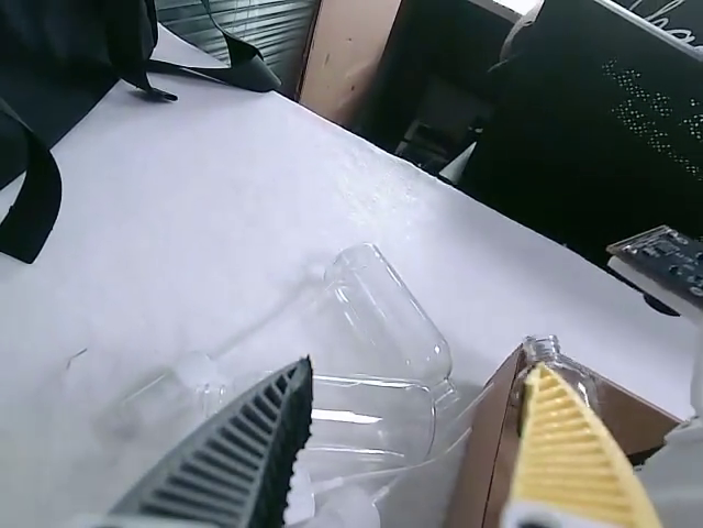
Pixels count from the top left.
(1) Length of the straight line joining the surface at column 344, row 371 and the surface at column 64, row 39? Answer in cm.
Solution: 29.5 cm
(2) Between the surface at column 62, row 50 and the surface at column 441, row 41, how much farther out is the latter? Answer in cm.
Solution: 100.9 cm
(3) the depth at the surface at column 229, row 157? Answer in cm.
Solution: 39.0 cm
